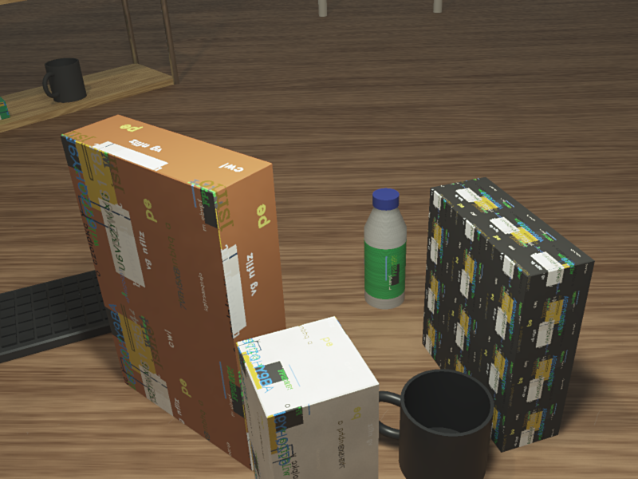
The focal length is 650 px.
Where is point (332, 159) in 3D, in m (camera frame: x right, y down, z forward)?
(0.025, -0.145, 1.175)

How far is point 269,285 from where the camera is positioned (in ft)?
1.73

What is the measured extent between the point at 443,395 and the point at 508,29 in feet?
5.20

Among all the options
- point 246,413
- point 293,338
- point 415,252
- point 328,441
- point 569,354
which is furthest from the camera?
point 415,252

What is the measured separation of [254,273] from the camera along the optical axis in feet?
1.66

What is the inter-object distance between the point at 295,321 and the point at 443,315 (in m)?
0.20

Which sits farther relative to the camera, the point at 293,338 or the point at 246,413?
the point at 246,413

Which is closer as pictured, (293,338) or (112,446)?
(293,338)

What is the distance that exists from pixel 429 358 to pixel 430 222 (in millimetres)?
161

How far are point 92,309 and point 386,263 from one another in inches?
14.05

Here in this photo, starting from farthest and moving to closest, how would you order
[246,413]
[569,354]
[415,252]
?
1. [415,252]
2. [569,354]
3. [246,413]

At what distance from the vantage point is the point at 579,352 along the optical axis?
0.71 metres

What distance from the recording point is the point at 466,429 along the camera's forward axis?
60.8cm

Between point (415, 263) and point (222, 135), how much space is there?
582 millimetres

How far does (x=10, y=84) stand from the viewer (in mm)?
1656

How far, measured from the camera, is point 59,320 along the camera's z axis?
76.9 centimetres

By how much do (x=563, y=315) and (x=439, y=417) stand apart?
6.28 inches

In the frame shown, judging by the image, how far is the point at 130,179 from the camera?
20.01 inches

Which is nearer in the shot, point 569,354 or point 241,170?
point 241,170

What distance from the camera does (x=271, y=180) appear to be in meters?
0.49

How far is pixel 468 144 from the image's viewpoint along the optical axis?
1.21 m

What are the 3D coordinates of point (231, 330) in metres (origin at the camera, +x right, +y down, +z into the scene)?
(-0.068, 0.071, 0.508)

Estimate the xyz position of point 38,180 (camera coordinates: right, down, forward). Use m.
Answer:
(-0.494, -0.103, 1.148)
